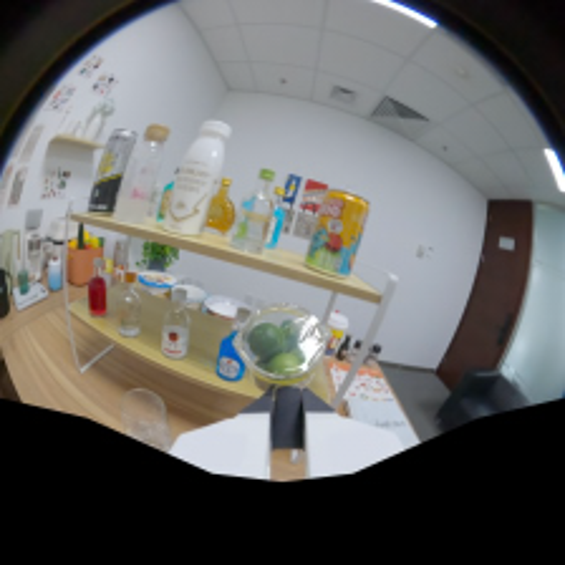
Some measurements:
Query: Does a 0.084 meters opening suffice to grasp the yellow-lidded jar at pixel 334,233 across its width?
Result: Yes
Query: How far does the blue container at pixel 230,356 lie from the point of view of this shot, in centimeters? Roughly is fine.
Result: Around 26 centimeters
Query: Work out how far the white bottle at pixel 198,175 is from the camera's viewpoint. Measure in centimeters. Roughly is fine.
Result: Around 21 centimeters
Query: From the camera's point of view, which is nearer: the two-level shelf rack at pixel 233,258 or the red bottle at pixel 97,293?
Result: The two-level shelf rack
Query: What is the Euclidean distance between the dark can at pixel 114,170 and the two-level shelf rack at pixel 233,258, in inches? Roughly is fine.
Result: Around 10 inches
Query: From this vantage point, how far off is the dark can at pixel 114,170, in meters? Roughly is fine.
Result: Around 0.22 meters
